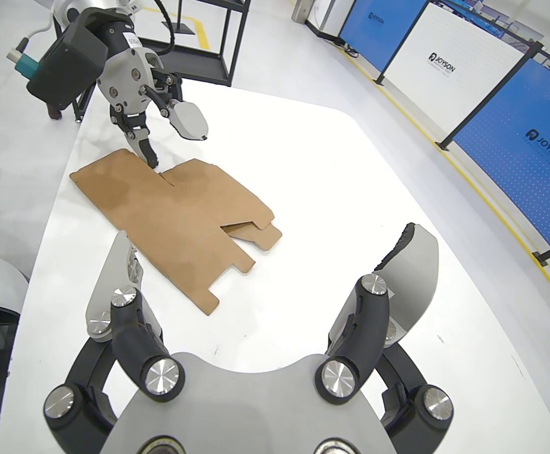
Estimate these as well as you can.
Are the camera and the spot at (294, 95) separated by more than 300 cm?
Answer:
nope
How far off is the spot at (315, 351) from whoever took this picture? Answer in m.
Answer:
Somewhere near 0.254 m.
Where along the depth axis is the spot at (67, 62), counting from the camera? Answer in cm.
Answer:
15.5 cm, roughly.
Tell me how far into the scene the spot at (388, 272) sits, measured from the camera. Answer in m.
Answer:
The spot at (388, 272) sits about 0.095 m away.
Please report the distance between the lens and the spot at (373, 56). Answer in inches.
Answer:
Depth: 133.8 in.
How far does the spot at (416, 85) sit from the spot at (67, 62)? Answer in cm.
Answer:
About 374.0 cm, straight-line.
